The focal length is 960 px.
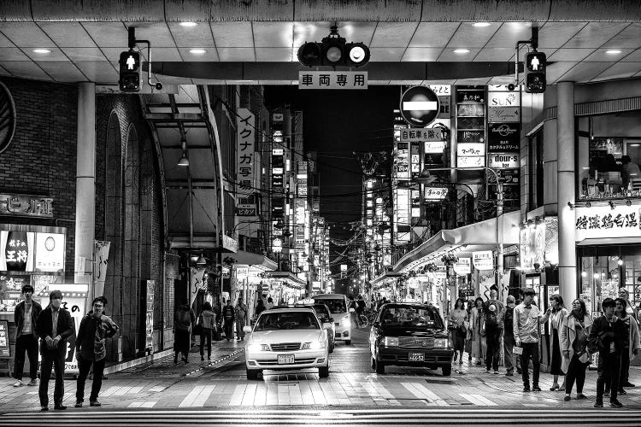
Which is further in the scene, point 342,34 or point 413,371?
point 413,371

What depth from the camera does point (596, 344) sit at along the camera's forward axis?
16.4m

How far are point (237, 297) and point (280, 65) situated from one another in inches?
1484

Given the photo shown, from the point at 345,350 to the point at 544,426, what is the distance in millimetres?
21751

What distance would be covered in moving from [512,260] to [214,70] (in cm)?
1444

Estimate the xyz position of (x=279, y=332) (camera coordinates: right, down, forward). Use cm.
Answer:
(-91, 267, 2164)

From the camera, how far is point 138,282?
30.7 m

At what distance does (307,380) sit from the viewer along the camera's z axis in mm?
21516

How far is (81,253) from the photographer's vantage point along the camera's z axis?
23.3m

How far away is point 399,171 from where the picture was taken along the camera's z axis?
67500 mm

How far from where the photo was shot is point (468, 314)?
1130 inches

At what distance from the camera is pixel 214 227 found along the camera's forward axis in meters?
36.0

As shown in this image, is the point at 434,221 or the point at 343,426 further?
the point at 434,221

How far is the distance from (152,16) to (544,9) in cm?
724

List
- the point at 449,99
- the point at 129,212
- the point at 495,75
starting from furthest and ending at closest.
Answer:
the point at 449,99
the point at 129,212
the point at 495,75

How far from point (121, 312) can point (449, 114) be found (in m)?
19.0

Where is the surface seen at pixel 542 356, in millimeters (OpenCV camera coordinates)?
(5525, 3566, 24031)

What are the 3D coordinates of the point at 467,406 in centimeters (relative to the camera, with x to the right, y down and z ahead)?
(244, 320, 1594)

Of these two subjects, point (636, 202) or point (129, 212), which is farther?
point (129, 212)

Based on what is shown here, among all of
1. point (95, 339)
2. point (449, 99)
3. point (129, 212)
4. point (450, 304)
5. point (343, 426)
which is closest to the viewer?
point (343, 426)

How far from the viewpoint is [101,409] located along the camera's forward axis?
1576 centimetres

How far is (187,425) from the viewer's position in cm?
1339

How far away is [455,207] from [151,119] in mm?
18145
